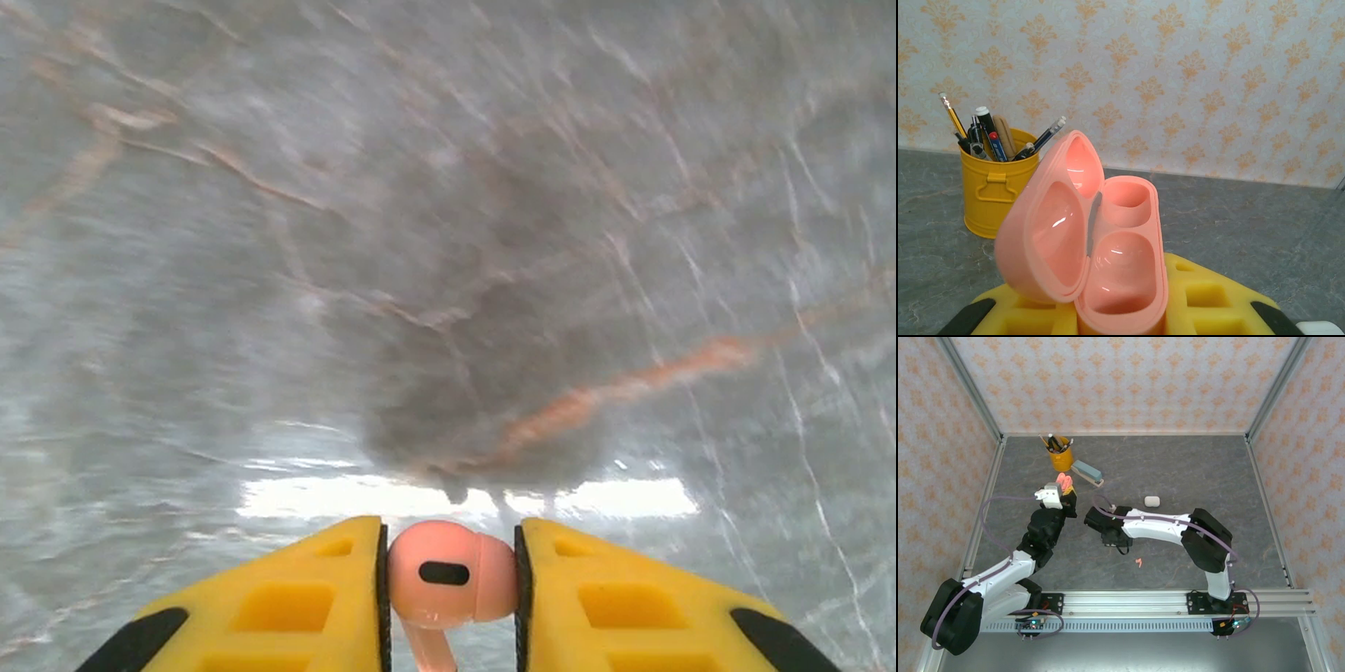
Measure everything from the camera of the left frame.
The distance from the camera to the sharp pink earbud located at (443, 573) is 8.6 centimetres.
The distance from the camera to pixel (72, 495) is 13.1 centimetres.
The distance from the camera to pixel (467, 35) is 10.6 centimetres.
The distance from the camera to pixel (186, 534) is 13.1 centimetres.
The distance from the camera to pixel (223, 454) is 12.7 centimetres.
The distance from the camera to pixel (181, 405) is 12.5 centimetres.
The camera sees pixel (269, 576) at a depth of 7.2 centimetres.
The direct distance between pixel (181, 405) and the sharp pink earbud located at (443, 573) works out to 7.2 centimetres.
